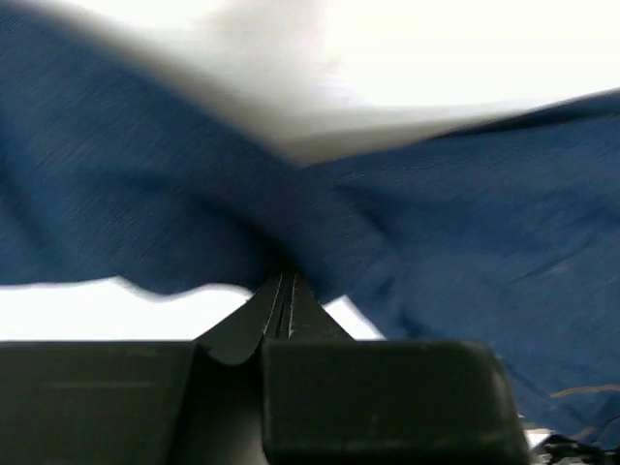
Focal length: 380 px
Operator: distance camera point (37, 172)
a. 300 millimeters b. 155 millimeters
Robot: b. 155 millimeters
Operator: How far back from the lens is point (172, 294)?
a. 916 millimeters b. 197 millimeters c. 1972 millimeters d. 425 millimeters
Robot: b. 197 millimeters
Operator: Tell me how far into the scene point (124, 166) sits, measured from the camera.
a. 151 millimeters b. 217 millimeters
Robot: a. 151 millimeters
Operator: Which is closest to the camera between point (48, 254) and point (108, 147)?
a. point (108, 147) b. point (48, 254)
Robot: a. point (108, 147)
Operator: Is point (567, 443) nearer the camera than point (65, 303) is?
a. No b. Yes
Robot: a. No
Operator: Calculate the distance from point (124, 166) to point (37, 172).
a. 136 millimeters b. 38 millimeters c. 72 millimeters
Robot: b. 38 millimeters
